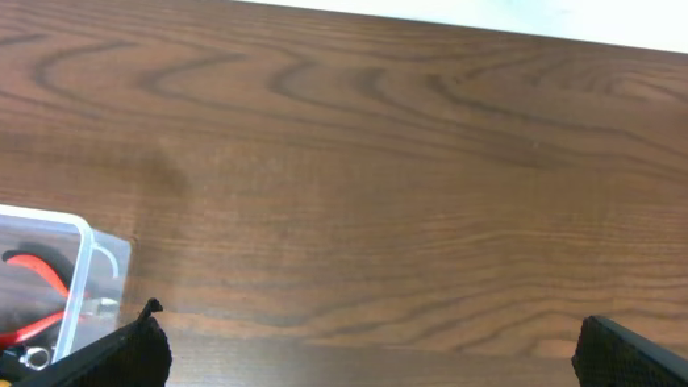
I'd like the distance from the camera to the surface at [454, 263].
It's about 16.7 in away.
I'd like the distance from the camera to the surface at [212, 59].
It's about 18.3 in away.
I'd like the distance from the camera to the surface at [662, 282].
It's about 16.7 in away.
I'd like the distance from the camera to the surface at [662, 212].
It's about 17.3 in away.
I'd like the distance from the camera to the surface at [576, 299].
It's about 16.4 in away.
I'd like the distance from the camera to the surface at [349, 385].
It's about 15.6 in away.
